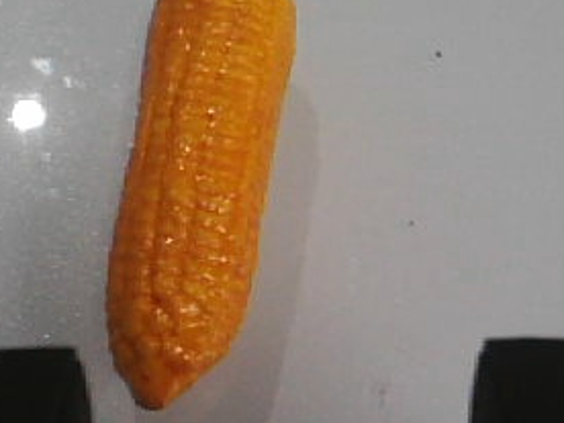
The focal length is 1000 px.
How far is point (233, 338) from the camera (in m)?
0.285
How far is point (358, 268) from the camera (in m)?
0.297
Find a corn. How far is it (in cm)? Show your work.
Location: (219, 45)
Edge pixels: (128, 170), (267, 195)
Apparent size = sqrt((267 - 128)^2 + (195 - 170)^2) = 141 px
Real size: about 3.8 cm
Distance = focal length * real size / apparent size = 1000 * 3.8 / 141 = 27.0 cm
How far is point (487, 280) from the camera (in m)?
0.297
